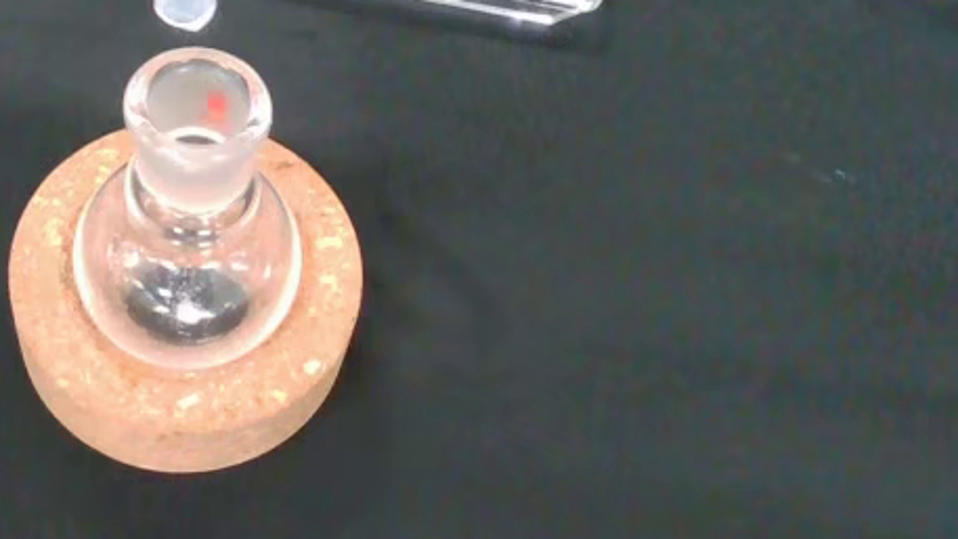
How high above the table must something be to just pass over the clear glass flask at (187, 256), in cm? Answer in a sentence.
It reaches 8.7 centimetres.
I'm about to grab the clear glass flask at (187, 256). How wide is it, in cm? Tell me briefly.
Probably around 4.4 centimetres.
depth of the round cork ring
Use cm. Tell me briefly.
26.7 centimetres, roughly.
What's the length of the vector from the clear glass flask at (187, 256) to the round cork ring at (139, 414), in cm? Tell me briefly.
Roughly 3.5 centimetres.
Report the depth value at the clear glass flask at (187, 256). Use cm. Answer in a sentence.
The depth is 26.4 centimetres.
